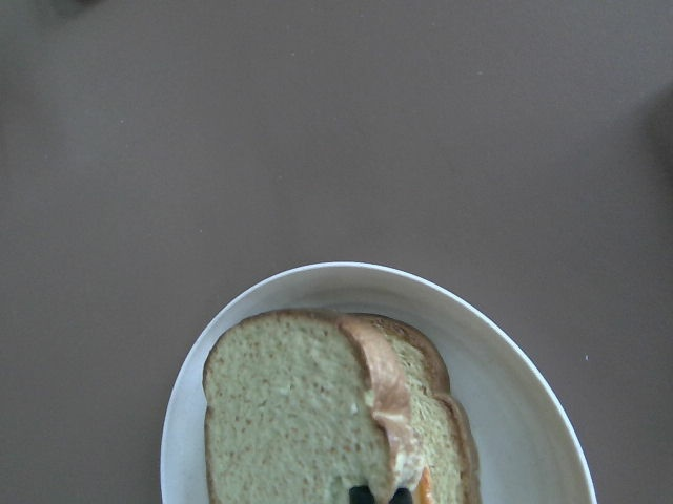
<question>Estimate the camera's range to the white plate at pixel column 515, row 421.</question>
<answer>20.2 centimetres.</answer>
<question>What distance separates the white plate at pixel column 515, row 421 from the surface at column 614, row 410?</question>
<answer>3.9 centimetres.</answer>
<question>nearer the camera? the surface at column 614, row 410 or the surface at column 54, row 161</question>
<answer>The surface at column 614, row 410.</answer>
